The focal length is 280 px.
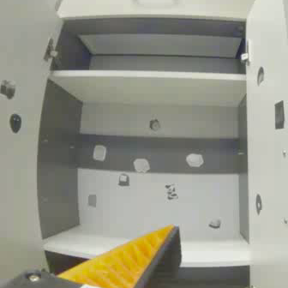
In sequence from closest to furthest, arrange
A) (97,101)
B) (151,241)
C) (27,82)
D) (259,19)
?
1. (151,241)
2. (259,19)
3. (27,82)
4. (97,101)

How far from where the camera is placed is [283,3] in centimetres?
30.2

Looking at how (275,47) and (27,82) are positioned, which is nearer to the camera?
(275,47)

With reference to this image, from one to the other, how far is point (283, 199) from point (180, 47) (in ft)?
2.006

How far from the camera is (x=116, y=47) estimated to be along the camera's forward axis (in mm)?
799

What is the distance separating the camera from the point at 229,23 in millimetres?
595

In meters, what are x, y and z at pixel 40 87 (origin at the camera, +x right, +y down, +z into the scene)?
(-0.247, -0.134, 0.595)

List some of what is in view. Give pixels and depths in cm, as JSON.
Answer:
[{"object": "cabinet", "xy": [153, 86], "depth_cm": 67.5}]

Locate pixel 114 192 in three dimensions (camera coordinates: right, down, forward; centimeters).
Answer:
(-9.7, 16.6, 83.8)

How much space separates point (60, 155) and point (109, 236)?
0.283 m

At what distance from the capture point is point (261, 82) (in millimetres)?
413

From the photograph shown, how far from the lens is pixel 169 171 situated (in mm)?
817

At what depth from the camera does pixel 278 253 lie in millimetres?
313

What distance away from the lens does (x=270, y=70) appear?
364 millimetres

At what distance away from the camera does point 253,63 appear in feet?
1.596

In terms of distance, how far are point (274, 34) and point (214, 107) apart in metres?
0.476

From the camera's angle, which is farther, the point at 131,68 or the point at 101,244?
the point at 131,68

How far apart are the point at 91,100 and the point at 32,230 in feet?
1.581
